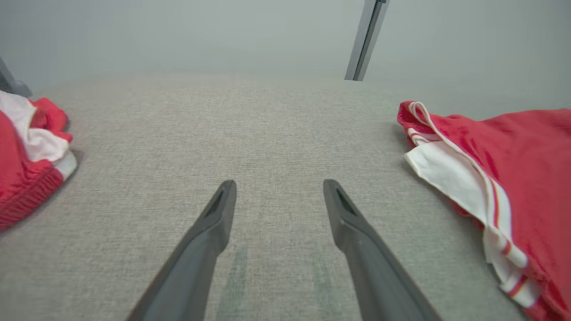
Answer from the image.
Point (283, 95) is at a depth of 30.7 cm.
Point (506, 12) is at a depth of 58.4 cm.
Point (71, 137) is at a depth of 17.3 cm.
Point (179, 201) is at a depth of 16.0 cm.
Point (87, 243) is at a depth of 13.4 cm.
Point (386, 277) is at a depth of 6.0 cm.
